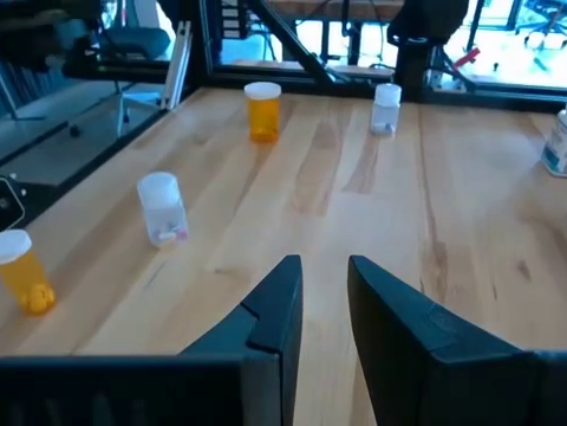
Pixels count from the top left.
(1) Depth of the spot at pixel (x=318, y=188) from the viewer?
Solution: Estimated at 0.411 meters.
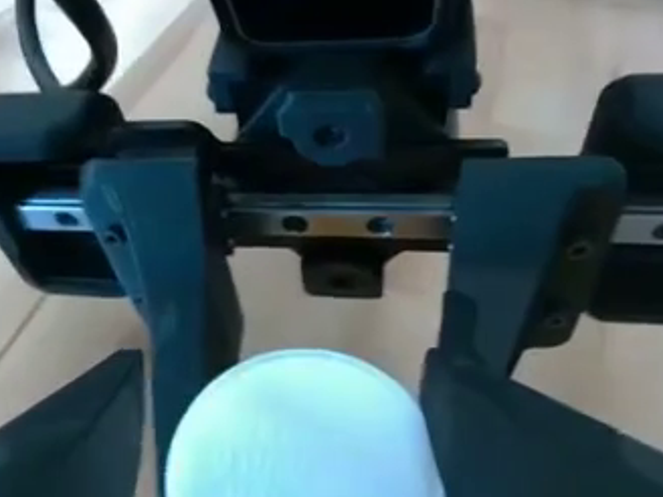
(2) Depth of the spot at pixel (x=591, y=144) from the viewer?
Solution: Estimated at 0.146 meters.
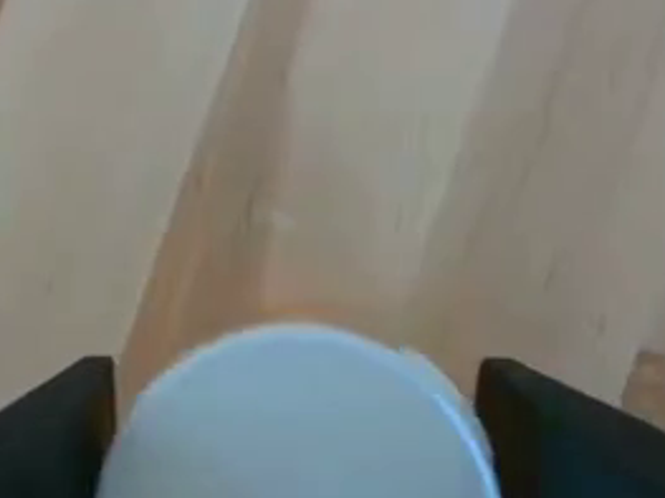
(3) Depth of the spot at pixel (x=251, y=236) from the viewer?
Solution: Estimated at 0.159 meters.
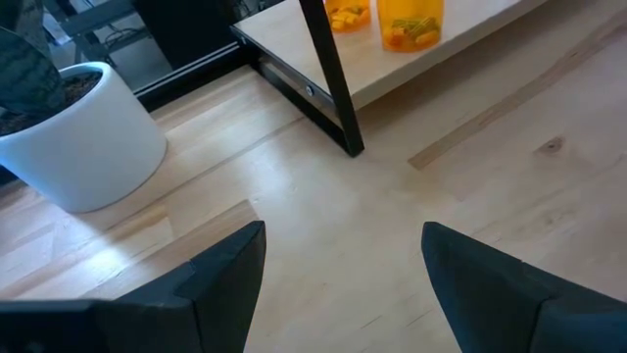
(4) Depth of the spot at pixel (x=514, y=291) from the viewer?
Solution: Estimated at 0.063 meters.
